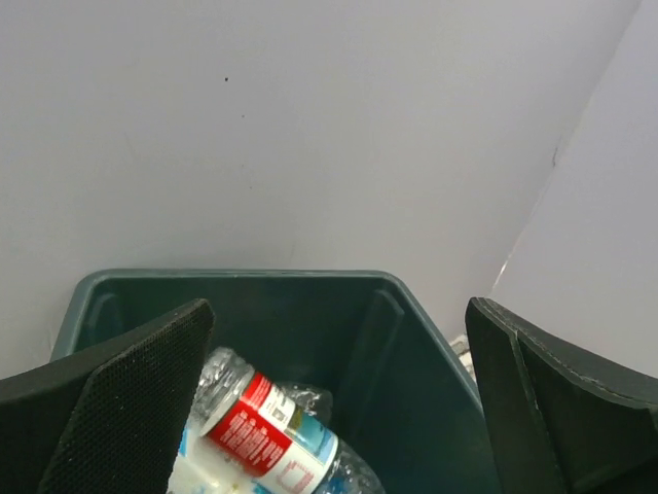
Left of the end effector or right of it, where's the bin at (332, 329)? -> Left.
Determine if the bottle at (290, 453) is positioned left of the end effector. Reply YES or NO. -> YES.
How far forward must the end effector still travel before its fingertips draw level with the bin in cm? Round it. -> 14 cm.
